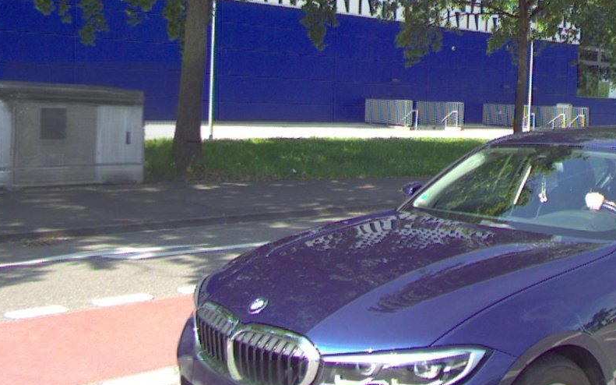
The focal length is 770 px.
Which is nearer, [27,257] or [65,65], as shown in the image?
[27,257]

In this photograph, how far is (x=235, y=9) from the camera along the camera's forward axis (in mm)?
30871

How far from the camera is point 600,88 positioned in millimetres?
45779

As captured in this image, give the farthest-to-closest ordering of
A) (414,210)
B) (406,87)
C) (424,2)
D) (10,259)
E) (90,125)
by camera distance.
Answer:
(406,87) > (424,2) > (90,125) > (10,259) > (414,210)

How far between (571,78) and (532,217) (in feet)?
137

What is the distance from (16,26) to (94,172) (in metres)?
15.3

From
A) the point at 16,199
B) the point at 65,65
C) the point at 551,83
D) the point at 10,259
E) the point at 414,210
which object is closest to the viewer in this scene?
the point at 414,210

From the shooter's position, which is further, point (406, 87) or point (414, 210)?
point (406, 87)

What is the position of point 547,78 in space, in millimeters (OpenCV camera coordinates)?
(13633, -6239, 42606)

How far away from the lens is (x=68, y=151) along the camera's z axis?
12997mm

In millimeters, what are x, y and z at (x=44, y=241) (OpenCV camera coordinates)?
(-3120, 536, 9670)

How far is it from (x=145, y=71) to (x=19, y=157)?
1706 cm

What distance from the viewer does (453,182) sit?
14.9 feet

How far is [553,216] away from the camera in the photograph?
4.96m

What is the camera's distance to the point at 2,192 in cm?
1242

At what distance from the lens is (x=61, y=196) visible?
12374mm

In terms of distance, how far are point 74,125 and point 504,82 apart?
3145 centimetres

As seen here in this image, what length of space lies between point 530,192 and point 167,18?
15.9 meters

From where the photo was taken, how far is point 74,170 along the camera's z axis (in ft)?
42.9

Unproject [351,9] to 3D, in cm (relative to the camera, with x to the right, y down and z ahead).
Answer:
(201, -789, 3405)

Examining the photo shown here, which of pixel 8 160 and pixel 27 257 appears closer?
pixel 27 257

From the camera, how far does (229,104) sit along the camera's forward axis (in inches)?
1230

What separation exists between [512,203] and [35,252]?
18.6 feet
